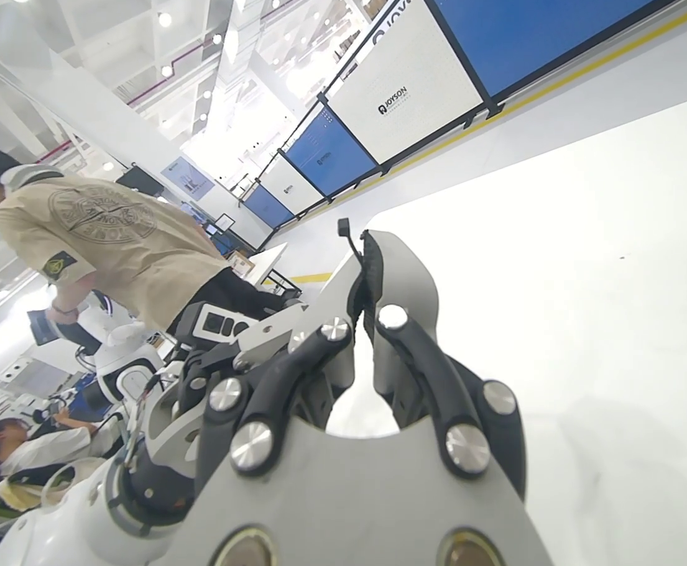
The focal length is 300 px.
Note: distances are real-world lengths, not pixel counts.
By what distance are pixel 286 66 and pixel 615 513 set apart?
6235 millimetres

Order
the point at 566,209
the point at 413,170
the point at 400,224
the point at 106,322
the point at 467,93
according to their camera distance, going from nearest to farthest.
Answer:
the point at 566,209, the point at 400,224, the point at 106,322, the point at 467,93, the point at 413,170

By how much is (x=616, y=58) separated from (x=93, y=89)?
214.79 inches

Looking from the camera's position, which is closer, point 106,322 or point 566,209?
point 566,209

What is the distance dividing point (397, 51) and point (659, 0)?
1503 millimetres

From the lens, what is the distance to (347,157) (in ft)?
9.904

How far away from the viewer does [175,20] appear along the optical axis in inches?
156.30

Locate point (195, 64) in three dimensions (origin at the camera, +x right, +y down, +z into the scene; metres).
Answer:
(-2.420, -3.643, 4.569)

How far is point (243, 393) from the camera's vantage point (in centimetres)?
7.8

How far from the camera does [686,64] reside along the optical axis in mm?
953

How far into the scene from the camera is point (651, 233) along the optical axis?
219 millimetres

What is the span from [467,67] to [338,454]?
8.346 ft

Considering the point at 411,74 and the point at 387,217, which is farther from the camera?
the point at 411,74

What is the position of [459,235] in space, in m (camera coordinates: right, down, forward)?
(0.187, -0.077, 0.422)

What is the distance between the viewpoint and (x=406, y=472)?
0.059 m

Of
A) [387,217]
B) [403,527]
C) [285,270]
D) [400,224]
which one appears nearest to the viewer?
[403,527]

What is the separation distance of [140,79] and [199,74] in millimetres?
861

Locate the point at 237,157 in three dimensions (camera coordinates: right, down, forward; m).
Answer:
(-1.890, -2.348, 5.197)

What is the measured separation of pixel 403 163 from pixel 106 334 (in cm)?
252.1

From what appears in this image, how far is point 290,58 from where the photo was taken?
472.9 centimetres

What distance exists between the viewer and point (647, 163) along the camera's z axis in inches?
9.90

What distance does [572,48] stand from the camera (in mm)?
1457

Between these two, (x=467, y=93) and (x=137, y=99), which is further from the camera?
(x=137, y=99)
